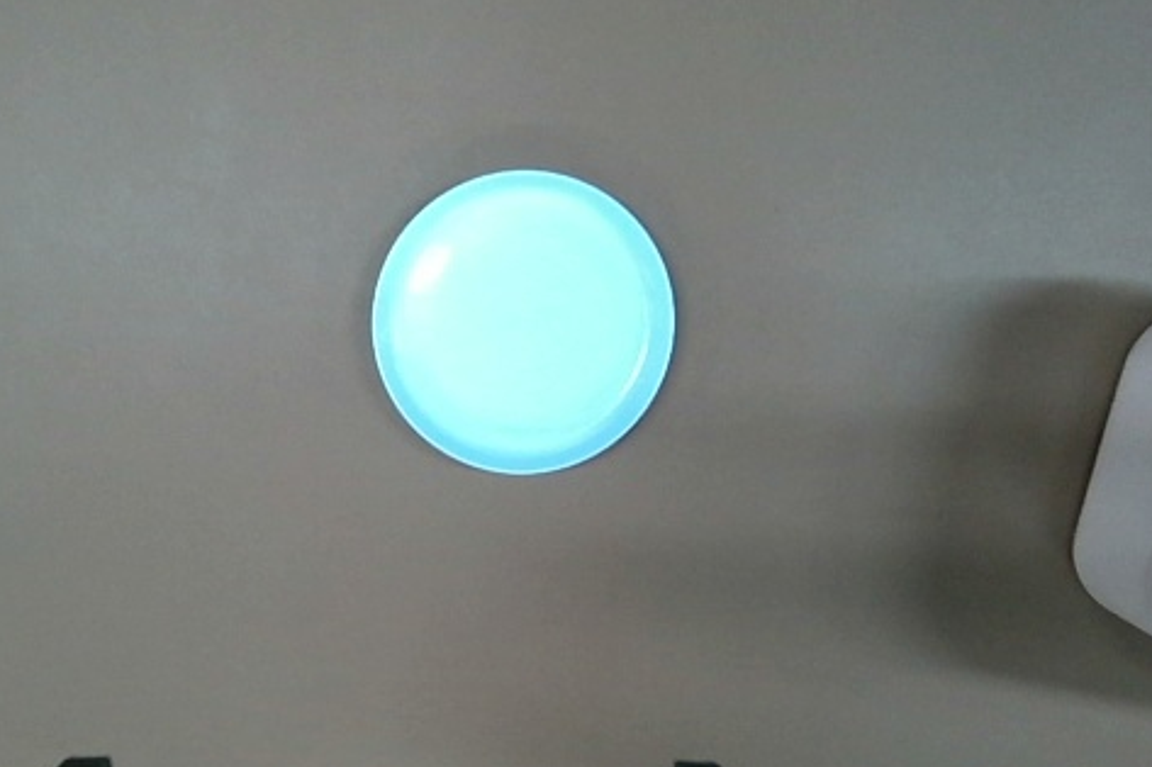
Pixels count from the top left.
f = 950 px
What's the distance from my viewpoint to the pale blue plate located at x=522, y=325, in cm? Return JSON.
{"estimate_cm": 59.3}
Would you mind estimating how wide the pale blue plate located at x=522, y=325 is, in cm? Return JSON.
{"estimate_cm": 18.7}
